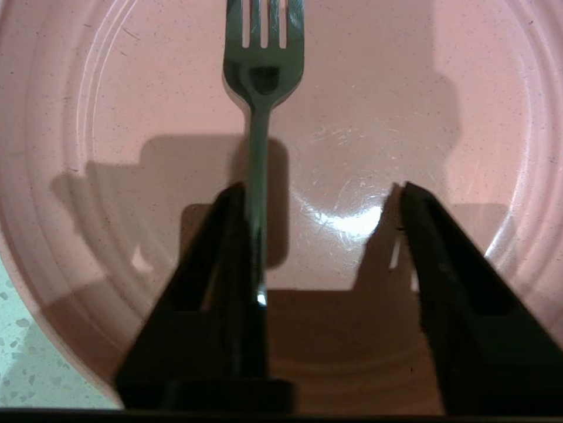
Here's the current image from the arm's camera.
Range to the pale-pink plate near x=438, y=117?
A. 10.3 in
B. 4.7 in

B

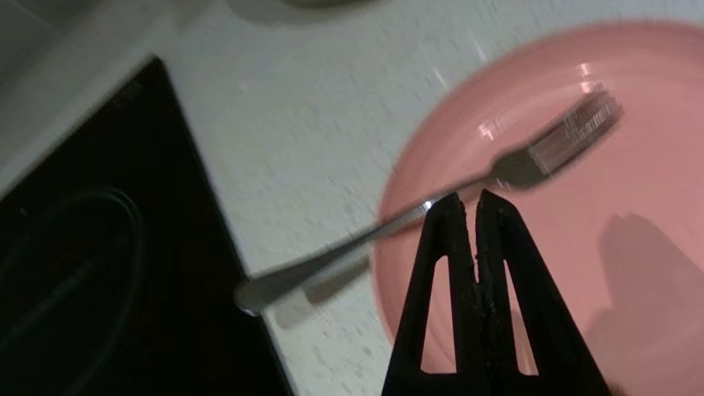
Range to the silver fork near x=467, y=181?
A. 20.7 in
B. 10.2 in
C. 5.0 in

B

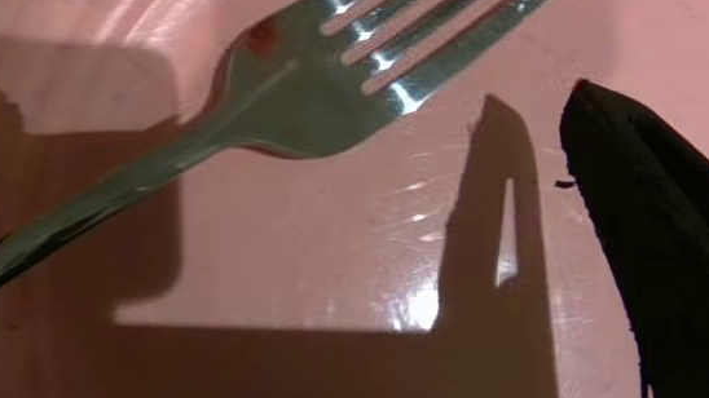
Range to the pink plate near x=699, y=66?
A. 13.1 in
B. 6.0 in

B

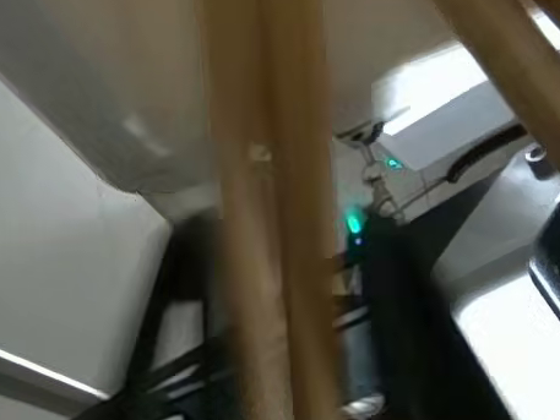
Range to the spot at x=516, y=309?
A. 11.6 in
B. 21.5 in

A

